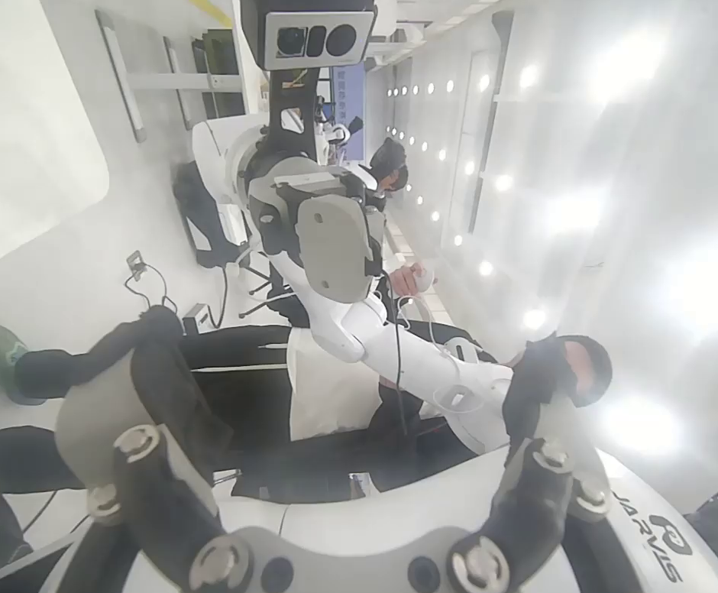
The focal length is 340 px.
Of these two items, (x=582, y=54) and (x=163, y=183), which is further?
(x=582, y=54)

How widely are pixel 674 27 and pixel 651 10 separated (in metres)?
0.350

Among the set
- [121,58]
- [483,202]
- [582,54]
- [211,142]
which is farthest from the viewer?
[483,202]

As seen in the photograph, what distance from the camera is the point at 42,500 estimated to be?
1046mm

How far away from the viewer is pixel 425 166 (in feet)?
22.921

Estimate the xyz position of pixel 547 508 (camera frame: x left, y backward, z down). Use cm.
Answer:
(-3.8, -6.4, 4.3)

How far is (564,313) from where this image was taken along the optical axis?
14.440ft

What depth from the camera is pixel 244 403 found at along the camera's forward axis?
0.859 m

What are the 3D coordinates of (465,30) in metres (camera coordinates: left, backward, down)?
(-1.734, -6.099, -4.242)

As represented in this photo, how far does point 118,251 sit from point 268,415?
51.34 inches

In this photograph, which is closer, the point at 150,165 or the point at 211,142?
the point at 211,142

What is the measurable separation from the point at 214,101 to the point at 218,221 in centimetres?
97.6

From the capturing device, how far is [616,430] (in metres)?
3.695

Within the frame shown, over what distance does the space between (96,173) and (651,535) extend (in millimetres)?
755

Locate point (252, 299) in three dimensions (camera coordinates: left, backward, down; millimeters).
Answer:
(1168, -3730, 68)

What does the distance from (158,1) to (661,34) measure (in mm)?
4494

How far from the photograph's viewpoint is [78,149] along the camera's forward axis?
18.57 inches

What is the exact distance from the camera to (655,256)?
3547 mm

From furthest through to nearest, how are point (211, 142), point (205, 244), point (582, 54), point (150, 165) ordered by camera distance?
point (582, 54)
point (205, 244)
point (150, 165)
point (211, 142)

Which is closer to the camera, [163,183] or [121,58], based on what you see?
[121,58]

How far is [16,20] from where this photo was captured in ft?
1.320

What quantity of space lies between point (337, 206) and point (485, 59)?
7.035m

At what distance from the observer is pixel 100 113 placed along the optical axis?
5.364 ft
